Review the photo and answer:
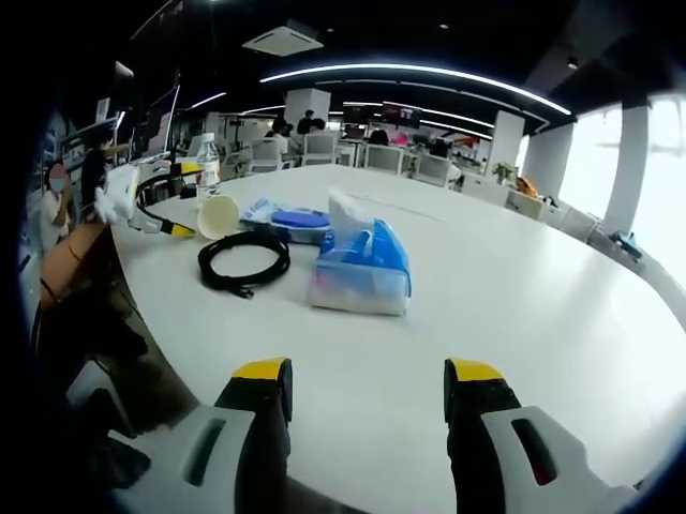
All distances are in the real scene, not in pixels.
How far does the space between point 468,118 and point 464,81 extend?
1.132 m

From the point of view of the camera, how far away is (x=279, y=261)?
27.1cm

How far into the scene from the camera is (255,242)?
0.320 m

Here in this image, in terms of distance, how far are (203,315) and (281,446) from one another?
7.19 inches

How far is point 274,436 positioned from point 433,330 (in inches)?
7.58

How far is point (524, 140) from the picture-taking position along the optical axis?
3922mm

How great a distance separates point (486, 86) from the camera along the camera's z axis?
10.389 ft

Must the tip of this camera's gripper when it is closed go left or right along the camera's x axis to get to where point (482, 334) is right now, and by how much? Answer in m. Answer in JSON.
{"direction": "right", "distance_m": 0.125}

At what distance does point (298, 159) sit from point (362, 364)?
3714mm

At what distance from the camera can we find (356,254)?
0.221 m

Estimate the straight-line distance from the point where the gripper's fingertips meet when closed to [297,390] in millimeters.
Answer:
74

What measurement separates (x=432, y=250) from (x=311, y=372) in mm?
304

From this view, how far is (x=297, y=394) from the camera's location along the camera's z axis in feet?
0.469

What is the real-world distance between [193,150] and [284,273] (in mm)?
2832

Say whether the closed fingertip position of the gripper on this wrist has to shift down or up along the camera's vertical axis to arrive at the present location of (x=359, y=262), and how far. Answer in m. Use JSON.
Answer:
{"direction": "up", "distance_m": 0.055}

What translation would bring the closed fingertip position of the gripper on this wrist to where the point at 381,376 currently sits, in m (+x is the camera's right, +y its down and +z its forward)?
(0.005, 0.038, 0.041)

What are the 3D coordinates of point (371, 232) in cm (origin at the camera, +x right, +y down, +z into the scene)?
(1.0, -3.0, 22.9)

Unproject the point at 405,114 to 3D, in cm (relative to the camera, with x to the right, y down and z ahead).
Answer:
(77.5, -261.0, 331.0)

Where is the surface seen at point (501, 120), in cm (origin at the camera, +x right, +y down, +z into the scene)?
(341.5, -348.4, 395.6)

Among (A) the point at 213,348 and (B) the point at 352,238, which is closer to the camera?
(A) the point at 213,348

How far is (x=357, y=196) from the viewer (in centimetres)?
64.4

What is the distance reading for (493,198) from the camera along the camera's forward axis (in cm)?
289.5

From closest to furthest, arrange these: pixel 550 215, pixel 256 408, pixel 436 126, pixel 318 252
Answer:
pixel 256 408 < pixel 318 252 < pixel 550 215 < pixel 436 126

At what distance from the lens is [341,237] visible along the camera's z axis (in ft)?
0.858

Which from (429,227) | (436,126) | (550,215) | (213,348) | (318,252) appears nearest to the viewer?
(213,348)

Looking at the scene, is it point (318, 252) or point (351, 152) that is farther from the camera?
point (351, 152)

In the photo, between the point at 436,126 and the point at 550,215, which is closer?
the point at 550,215
